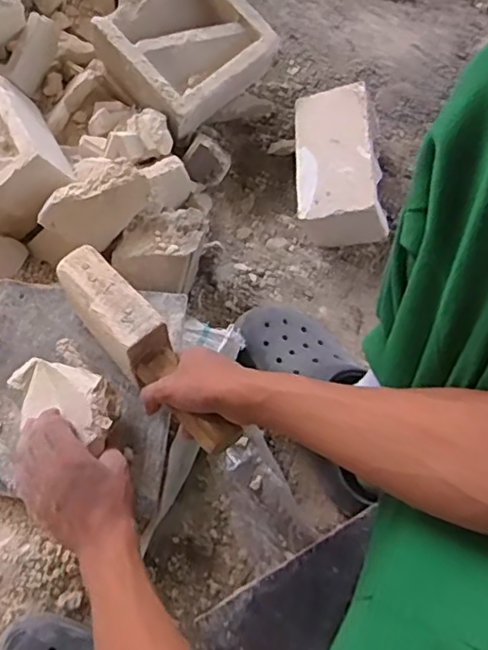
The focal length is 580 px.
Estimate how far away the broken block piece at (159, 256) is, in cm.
75.6
